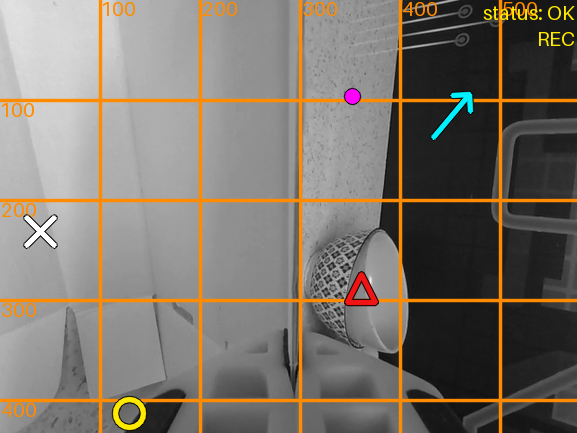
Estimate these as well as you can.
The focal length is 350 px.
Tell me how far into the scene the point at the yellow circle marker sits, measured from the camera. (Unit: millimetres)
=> 201 millimetres
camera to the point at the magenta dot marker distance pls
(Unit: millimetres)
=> 401 millimetres
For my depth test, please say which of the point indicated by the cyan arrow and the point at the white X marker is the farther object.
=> the point indicated by the cyan arrow
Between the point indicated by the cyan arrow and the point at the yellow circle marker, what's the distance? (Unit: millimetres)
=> 501 millimetres
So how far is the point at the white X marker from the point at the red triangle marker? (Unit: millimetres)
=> 221 millimetres
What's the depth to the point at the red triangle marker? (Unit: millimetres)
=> 289 millimetres
